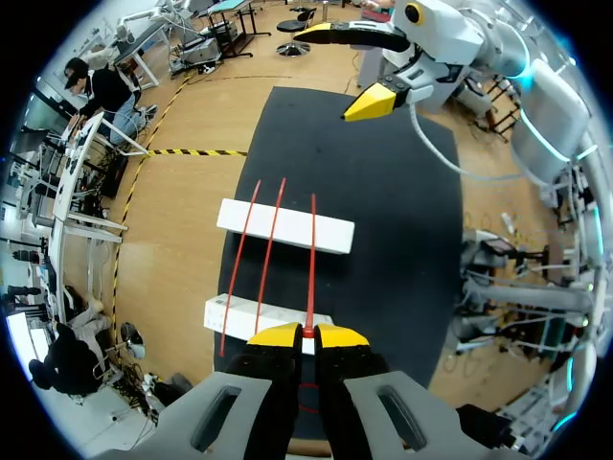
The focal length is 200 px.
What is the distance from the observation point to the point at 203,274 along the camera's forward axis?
1.235 m

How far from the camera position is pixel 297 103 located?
21.74 inches

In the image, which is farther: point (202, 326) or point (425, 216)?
point (202, 326)

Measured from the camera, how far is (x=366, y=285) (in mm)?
497

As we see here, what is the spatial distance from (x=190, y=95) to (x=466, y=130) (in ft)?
9.448

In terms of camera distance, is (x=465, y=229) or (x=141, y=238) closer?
(x=465, y=229)

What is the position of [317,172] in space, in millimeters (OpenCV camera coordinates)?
(17, -174, 527)

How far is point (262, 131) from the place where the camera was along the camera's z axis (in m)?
0.537

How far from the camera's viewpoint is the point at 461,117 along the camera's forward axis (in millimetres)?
1451

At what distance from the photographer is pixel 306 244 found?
40.1 cm

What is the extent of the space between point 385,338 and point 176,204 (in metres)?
1.555

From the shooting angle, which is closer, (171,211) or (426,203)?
(426,203)

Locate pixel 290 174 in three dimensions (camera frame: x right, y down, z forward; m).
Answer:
(-0.054, -0.165, 0.524)

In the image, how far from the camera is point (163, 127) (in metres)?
1.369

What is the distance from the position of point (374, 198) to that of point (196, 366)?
165.3cm

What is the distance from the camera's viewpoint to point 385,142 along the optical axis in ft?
1.786

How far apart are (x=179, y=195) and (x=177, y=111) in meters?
0.978
